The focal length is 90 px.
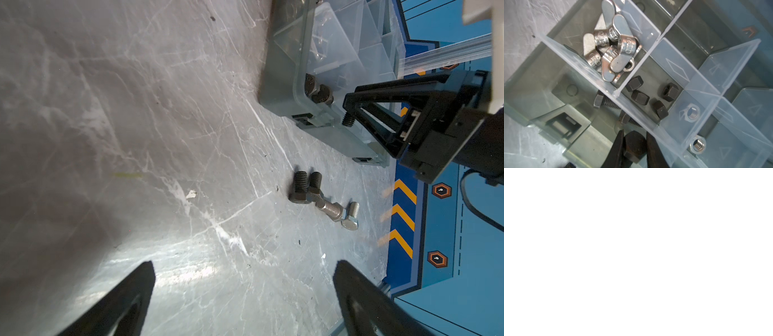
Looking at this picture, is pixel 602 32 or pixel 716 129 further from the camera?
pixel 716 129

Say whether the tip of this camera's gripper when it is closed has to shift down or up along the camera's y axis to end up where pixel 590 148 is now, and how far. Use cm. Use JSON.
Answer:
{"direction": "down", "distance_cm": 2.0}

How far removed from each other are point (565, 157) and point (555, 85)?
0.084 meters

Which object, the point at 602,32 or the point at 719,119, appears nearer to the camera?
the point at 602,32

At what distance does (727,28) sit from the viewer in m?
0.101

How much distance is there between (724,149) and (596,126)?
0.167 metres

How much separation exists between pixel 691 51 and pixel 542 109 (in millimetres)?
222

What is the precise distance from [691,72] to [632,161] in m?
0.090

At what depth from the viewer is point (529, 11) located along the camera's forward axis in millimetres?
123

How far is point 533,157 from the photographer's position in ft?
0.412

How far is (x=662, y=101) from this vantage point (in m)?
0.137

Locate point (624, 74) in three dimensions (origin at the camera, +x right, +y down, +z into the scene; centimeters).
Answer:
(-1.3, -0.8, 11.5)

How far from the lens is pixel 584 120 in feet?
0.412

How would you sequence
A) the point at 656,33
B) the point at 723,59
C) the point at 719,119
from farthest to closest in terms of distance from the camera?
the point at 719,119, the point at 723,59, the point at 656,33

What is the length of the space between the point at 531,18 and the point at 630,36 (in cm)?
13.6

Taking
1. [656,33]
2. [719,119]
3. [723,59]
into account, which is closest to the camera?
[656,33]

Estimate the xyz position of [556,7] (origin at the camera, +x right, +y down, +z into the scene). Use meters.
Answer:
(-0.106, -0.093, 0.126)

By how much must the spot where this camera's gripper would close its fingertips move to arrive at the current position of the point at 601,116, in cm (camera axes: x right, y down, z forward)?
(-4.6, -0.5, 3.6)

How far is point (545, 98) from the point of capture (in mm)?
126

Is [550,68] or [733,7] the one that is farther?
[733,7]

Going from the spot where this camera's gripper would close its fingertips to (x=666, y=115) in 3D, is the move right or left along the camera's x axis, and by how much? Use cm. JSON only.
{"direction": "right", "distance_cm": 4.0}

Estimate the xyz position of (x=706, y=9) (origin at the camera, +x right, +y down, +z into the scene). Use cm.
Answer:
(7.7, -7.2, 10.1)

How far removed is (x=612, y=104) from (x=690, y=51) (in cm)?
13.1

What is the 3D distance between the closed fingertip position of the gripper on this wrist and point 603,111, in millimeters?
58

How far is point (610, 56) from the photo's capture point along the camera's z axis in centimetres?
10.6

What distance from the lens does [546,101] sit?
12.6 centimetres

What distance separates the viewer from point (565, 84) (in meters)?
0.125
